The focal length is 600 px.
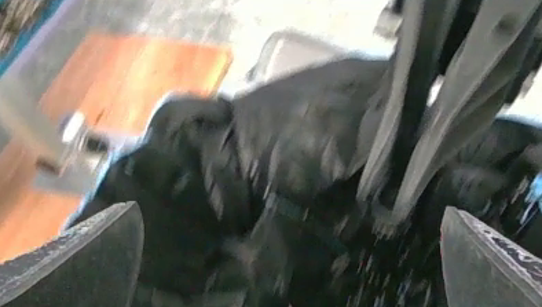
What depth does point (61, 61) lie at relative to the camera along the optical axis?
862mm

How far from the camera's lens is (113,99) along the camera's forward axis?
0.789 meters

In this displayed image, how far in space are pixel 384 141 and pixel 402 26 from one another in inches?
1.80

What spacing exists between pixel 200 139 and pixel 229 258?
0.242 ft

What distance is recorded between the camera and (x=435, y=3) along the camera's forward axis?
0.219 metres

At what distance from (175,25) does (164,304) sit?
0.615m

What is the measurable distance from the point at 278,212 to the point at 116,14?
26.69 inches

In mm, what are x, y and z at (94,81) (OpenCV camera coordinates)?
(-235, -96, 814)

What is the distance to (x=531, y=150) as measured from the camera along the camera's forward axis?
342 millimetres

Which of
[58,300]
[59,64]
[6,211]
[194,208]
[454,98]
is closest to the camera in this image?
[58,300]

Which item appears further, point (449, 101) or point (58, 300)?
point (449, 101)

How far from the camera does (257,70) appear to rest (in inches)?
31.30

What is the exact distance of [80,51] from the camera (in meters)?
0.860

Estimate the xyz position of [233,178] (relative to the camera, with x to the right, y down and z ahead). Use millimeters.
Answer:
(-22, 15, 356)

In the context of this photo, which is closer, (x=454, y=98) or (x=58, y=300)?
(x=58, y=300)

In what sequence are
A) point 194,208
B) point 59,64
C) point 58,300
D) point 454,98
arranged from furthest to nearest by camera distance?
1. point 59,64
2. point 194,208
3. point 454,98
4. point 58,300

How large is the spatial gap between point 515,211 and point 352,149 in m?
0.095

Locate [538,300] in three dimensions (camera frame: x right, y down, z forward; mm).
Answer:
(39, 22, 84)

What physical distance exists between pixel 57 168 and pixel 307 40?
0.371 m

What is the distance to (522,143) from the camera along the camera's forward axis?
0.349 meters

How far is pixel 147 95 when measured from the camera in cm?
78.7

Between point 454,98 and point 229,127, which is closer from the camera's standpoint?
point 454,98

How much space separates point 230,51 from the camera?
32.41 inches
